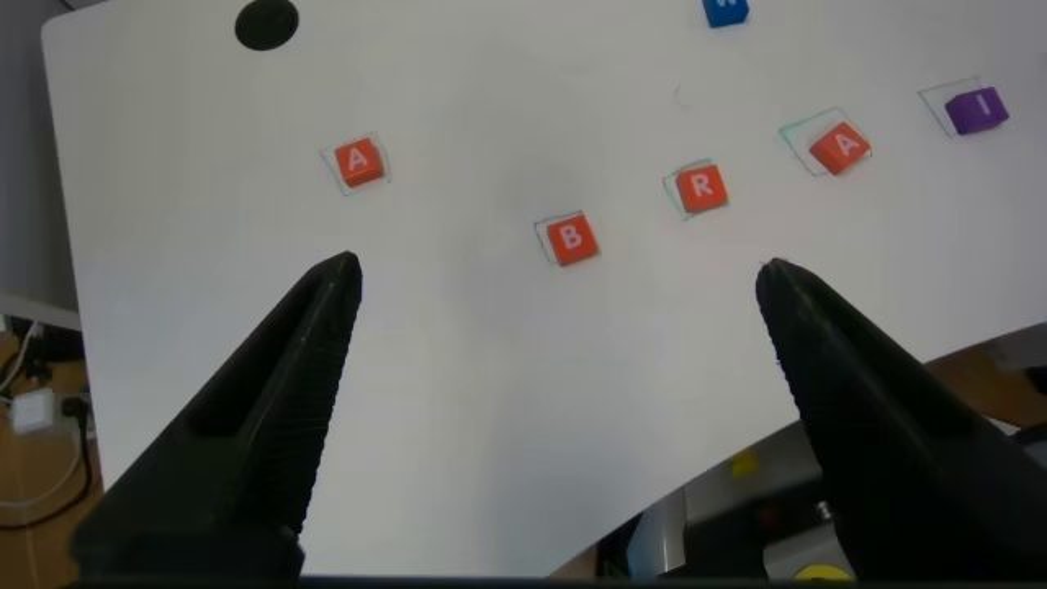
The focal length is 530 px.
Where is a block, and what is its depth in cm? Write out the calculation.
Pixel: (841, 148)
Opposite edges: (823, 162), (858, 133)
Apparent size = √((858 − 823)² + (162 − 133)²) = 45 px
Real size ≈ 3.5 cm
Distance = focal length × real size / apparent size = 530 × 3.5 / 45 = 41.2 cm
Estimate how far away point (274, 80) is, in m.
0.459
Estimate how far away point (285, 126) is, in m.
0.446
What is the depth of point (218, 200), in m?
0.431
